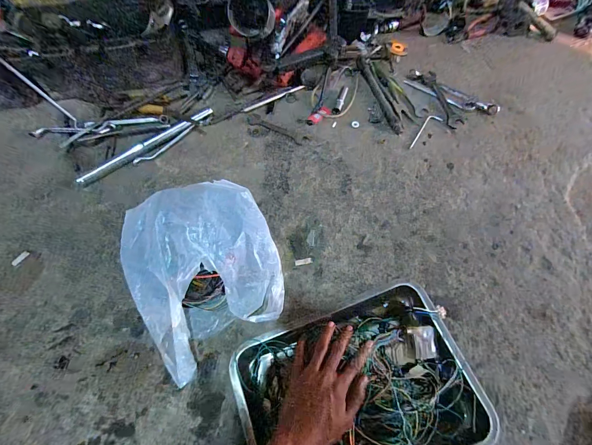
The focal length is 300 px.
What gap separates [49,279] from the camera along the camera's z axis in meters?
0.60

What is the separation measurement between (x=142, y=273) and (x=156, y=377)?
0.18 metres

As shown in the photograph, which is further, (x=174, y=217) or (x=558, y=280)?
(x=558, y=280)

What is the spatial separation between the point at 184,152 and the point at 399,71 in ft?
1.90

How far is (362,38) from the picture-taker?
812mm

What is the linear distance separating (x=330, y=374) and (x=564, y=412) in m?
0.39

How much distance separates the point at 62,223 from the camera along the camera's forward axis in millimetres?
647

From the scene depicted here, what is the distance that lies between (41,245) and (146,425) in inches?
16.89

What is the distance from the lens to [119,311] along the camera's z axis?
56.6 cm

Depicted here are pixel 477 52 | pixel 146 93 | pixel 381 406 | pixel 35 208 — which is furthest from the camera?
pixel 477 52

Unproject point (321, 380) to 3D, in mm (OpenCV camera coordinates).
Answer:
(37, 231, 444)

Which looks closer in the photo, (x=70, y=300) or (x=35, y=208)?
(x=70, y=300)

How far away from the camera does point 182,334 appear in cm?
51.0

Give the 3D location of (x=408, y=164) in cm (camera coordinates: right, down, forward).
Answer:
(25.3, -13.0, 68.3)

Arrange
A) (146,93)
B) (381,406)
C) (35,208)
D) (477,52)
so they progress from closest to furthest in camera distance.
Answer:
(381,406), (35,208), (146,93), (477,52)

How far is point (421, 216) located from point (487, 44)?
1.862ft

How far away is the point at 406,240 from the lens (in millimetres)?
614

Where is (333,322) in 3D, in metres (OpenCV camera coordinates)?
(0.063, 0.170, 0.515)

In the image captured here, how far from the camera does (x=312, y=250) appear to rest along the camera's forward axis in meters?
0.61

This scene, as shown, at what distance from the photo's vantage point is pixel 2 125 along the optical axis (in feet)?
2.41

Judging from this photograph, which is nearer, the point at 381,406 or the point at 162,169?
the point at 381,406

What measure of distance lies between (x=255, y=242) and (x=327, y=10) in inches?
23.00

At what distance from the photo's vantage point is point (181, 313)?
1.674ft
